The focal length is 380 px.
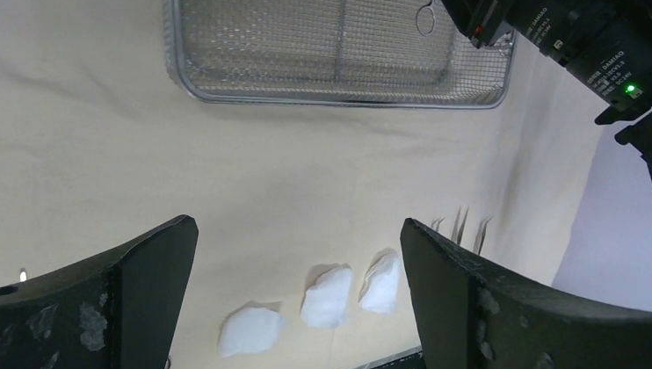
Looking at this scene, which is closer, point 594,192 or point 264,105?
point 264,105

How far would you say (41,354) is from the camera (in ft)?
0.209

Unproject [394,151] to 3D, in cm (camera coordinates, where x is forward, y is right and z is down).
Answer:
(44.6, 8.0, -3.9)

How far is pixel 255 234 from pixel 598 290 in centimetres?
72.2

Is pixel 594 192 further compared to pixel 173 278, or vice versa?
pixel 594 192

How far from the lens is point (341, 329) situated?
0.488 meters

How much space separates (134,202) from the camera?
30.9 cm

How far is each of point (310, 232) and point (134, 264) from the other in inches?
12.65

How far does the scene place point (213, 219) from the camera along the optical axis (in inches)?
13.82

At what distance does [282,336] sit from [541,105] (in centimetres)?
49.5

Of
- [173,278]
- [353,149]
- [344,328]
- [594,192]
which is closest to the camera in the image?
[173,278]

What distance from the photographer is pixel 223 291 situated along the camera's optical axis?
1.244 feet

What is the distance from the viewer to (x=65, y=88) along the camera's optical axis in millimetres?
262

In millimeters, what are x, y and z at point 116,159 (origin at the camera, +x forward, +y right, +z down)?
(293, -166, -20)

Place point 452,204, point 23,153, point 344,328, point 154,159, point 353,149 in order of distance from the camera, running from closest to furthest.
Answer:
point 23,153
point 154,159
point 353,149
point 344,328
point 452,204

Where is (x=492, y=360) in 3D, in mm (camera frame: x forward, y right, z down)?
(76, 33, 35)

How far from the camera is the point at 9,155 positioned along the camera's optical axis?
256mm

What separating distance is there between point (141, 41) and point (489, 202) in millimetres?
502

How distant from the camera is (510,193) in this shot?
23.52 inches

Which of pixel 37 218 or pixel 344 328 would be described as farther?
pixel 344 328

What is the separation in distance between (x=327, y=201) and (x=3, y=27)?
0.302 m

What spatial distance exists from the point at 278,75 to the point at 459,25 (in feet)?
0.542

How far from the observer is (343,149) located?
40.6 cm
